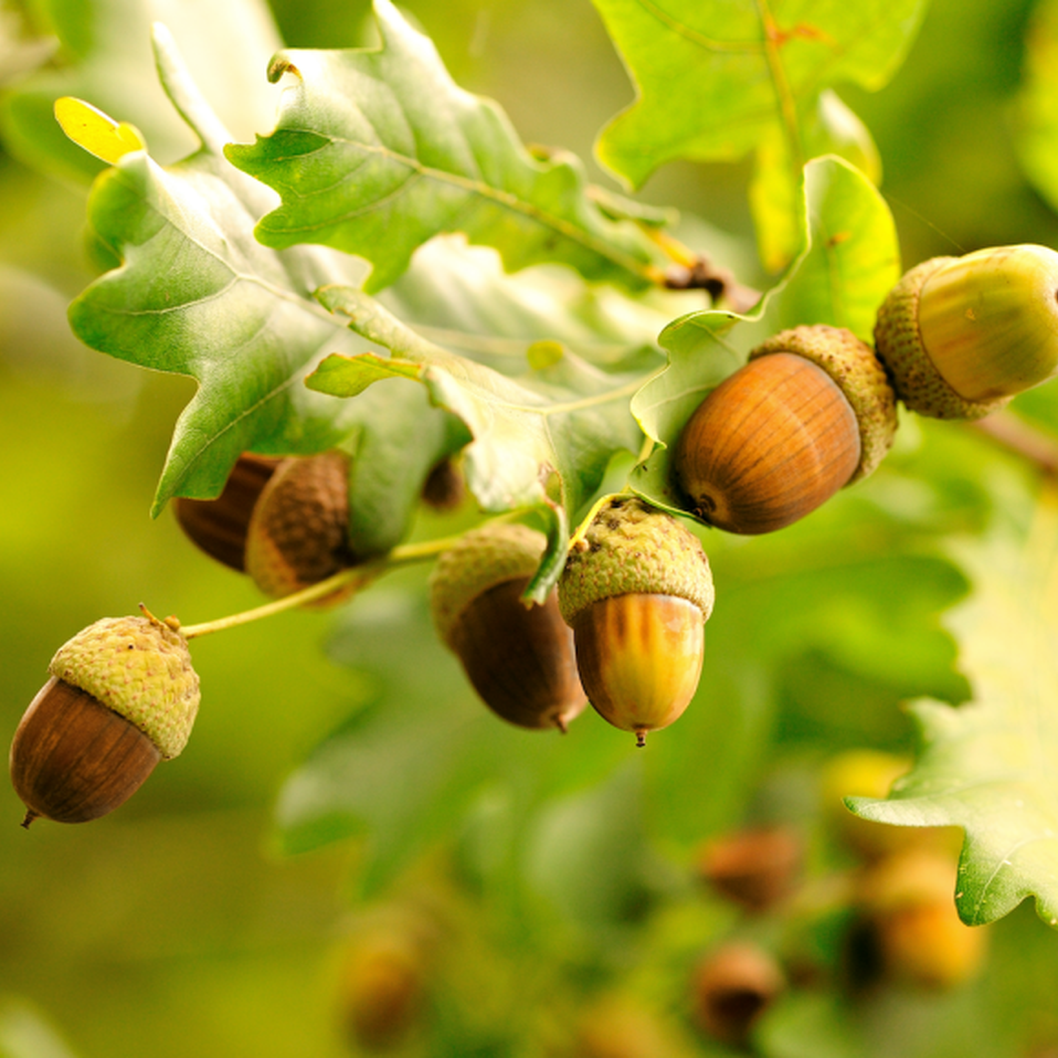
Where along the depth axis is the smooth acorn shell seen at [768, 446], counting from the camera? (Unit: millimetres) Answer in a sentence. In this image, the depth of the smooth acorn shell seen at [768, 446] is roughly 163 millimetres.
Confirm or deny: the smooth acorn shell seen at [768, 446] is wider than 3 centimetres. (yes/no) no
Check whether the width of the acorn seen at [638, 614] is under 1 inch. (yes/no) yes
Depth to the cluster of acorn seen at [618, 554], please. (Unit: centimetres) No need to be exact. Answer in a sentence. The camera sees the cluster of acorn seen at [618, 554] at a depth of 16 centimetres.
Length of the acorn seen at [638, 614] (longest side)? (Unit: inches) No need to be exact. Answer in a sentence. In real life, the acorn seen at [638, 614] is about 1 inch long.
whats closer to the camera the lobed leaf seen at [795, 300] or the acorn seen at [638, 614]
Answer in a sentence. For the lobed leaf seen at [795, 300] versus the acorn seen at [638, 614], closer to the camera is the acorn.
